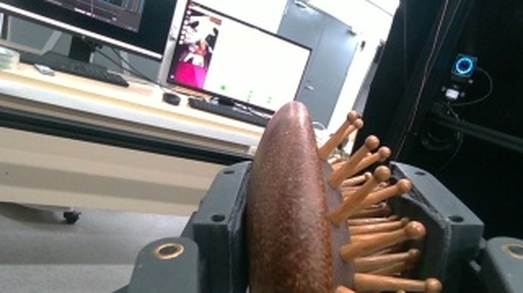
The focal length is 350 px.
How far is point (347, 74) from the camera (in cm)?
516.0
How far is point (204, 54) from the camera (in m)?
1.551
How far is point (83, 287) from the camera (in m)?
1.314
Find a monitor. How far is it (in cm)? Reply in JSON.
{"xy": [235, 62], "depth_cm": 161.0}
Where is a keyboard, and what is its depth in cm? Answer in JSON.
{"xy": [238, 113], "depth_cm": 156.8}
